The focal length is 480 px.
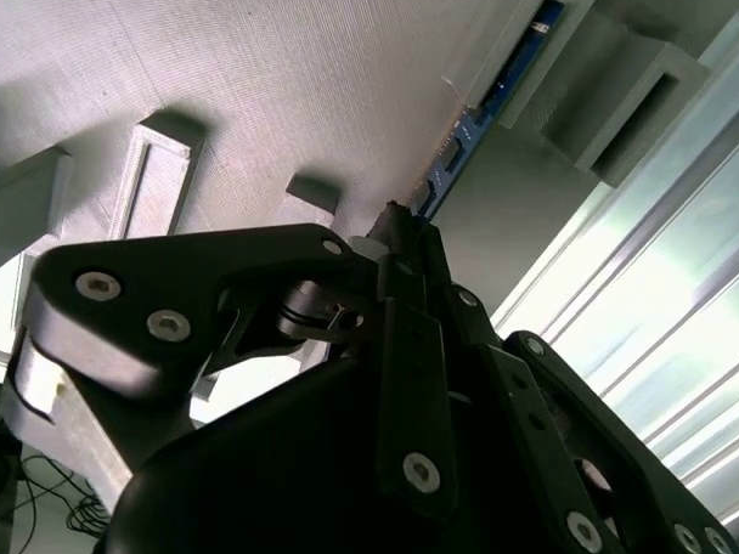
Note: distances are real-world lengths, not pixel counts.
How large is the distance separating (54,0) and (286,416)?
0.453 ft

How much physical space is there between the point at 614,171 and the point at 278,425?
11.6 centimetres

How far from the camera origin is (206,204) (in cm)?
16.5

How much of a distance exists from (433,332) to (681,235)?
12.6 cm

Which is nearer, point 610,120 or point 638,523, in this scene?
point 638,523

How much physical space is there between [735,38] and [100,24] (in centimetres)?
18.2

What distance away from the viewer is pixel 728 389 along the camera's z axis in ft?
0.685

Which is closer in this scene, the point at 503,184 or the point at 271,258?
the point at 271,258

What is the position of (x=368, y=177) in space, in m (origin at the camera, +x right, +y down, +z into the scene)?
(0.000, -0.033, 0.158)

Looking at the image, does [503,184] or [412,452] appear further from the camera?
[503,184]

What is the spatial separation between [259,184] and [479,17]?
8.4 centimetres

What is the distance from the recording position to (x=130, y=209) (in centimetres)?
15.5

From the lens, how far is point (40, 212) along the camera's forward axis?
159mm

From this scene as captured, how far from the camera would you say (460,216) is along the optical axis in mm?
164

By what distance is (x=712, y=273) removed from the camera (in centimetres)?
17.8

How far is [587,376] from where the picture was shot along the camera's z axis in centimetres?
20.8

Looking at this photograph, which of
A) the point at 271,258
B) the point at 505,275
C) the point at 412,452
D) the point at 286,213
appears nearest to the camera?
the point at 412,452

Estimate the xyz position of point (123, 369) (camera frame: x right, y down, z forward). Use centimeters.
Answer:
(-3.4, 1.3, 6.7)

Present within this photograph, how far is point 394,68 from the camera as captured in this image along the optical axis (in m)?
0.139

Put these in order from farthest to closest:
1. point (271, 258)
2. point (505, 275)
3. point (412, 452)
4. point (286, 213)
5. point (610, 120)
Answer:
point (505, 275) → point (286, 213) → point (610, 120) → point (271, 258) → point (412, 452)

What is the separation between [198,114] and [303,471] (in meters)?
0.122

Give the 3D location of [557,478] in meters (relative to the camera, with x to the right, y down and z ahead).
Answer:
(0.028, 0.030, 0.072)

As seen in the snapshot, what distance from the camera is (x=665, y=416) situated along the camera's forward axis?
21.9 cm
